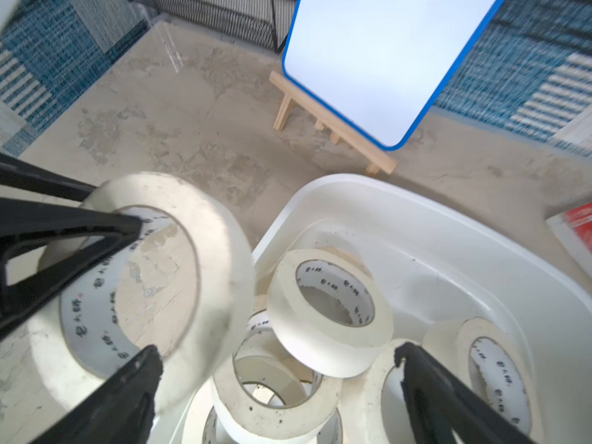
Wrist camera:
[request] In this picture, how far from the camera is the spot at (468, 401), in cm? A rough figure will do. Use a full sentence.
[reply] The spot at (468, 401) has a depth from the camera of 7 centimetres.
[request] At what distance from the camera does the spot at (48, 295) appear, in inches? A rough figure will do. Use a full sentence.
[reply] Measured from the camera, the spot at (48, 295) is 4 inches away.
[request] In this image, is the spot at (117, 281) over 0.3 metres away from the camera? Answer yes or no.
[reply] no
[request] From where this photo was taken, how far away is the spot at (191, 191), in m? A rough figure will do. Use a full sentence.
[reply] Looking through the camera, the spot at (191, 191) is about 0.12 metres away.
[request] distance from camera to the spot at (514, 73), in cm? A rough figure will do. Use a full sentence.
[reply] The spot at (514, 73) appears at a camera distance of 40 centimetres.
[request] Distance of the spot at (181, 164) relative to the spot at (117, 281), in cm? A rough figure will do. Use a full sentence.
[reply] Between the spot at (117, 281) and the spot at (181, 164), the distance is 31 centimetres.
